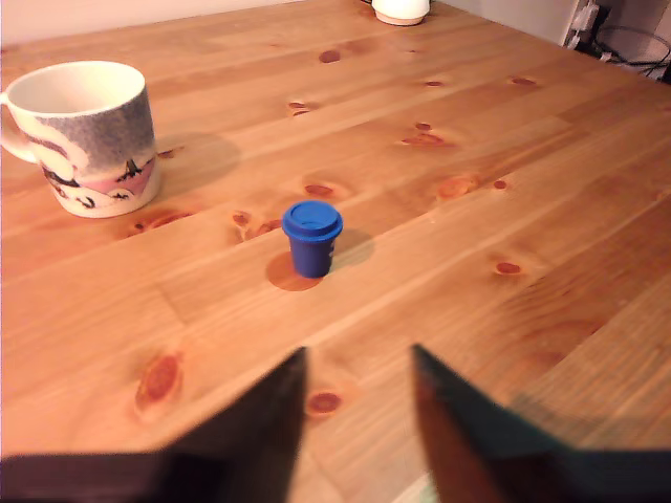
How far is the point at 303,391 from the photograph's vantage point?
11.7 cm

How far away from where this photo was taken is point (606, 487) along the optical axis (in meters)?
0.054

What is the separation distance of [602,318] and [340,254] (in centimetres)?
16.7

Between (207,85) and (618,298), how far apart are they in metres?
0.430

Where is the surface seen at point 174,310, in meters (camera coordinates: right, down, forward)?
(-0.096, 0.032, 0.277)

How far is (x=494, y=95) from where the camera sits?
522 millimetres

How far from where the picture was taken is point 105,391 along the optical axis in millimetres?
237

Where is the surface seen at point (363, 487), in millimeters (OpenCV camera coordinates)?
(11, 102, 210)

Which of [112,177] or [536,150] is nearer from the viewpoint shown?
[112,177]

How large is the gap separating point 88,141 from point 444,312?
24.0cm

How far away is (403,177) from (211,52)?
32.7cm

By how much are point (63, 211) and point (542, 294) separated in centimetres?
33.2

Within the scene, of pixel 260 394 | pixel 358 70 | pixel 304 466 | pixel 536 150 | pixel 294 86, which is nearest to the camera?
pixel 260 394

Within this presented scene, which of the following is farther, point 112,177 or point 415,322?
point 112,177

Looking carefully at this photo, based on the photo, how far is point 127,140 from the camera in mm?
307

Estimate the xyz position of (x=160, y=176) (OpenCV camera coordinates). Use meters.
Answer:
(-0.140, -0.062, 0.373)

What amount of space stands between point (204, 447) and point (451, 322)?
222 millimetres

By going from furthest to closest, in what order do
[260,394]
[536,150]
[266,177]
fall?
[536,150] > [266,177] > [260,394]

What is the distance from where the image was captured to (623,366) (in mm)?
265

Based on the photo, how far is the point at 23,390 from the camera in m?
0.235

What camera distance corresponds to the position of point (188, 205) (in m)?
0.350

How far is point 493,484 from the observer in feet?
0.233
